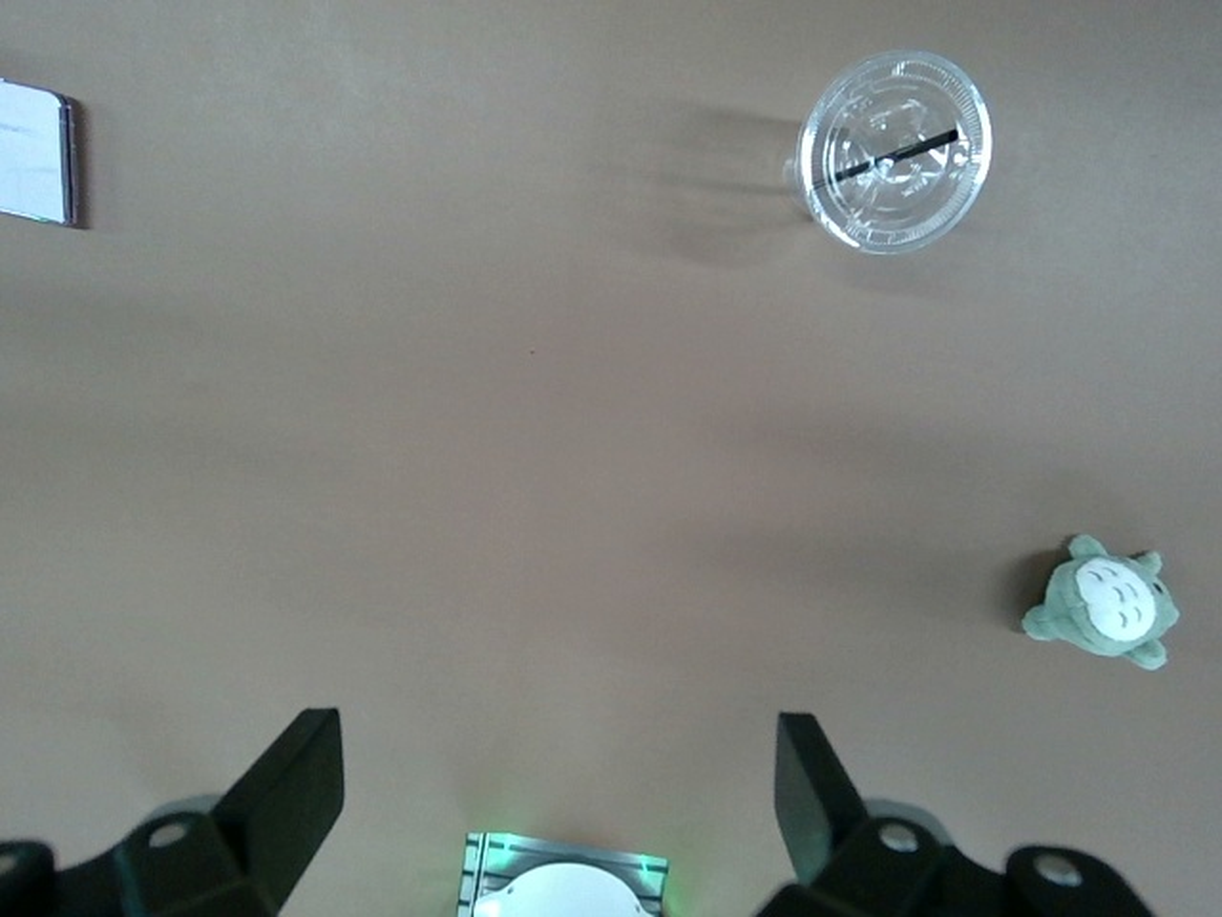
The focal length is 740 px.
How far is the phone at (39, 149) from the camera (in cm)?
47.7
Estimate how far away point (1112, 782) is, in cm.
67.3
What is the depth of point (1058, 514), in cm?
59.2
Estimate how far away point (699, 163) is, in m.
0.51
